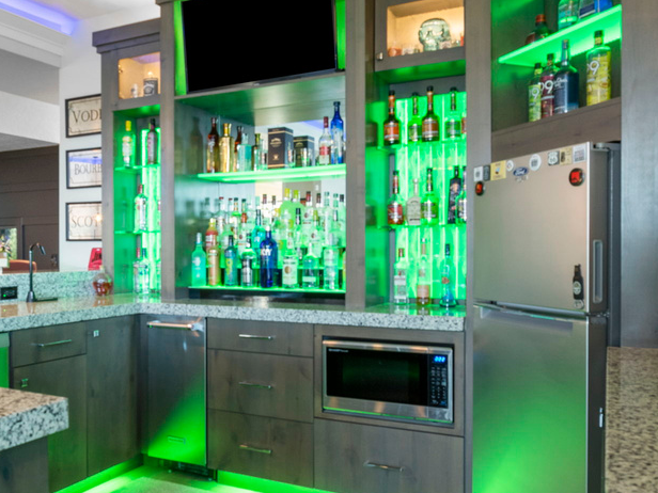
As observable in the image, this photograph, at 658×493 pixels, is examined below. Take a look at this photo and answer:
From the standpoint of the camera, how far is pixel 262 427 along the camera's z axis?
286 centimetres

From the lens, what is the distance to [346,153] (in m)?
2.98

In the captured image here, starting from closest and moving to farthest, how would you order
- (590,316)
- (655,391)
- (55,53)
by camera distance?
(655,391) → (590,316) → (55,53)

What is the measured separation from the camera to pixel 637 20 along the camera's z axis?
6.76ft

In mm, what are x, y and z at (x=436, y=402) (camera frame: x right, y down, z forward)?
(424, 628, 2574)

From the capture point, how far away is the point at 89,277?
12.1ft

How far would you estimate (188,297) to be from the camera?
11.6 feet

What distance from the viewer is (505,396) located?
7.66ft

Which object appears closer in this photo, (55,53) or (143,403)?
(143,403)

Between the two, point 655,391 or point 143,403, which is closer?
point 655,391

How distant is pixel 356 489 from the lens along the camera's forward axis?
8.78 ft

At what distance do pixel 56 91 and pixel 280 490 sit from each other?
15.4ft

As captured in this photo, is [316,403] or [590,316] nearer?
[590,316]

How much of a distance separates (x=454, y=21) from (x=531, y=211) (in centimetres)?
121

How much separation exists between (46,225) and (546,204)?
648cm

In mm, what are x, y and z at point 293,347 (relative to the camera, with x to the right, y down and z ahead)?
(-164, 452, 2805)

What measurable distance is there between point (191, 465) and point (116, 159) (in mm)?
1838

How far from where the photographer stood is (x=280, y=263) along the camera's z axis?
11.3 ft

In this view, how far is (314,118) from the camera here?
3.54m

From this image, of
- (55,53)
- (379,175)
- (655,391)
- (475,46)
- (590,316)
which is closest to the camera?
(655,391)

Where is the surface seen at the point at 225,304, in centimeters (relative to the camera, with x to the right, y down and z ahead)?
(-51, 29, 307)

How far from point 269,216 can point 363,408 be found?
1.27m

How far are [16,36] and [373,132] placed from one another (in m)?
2.86
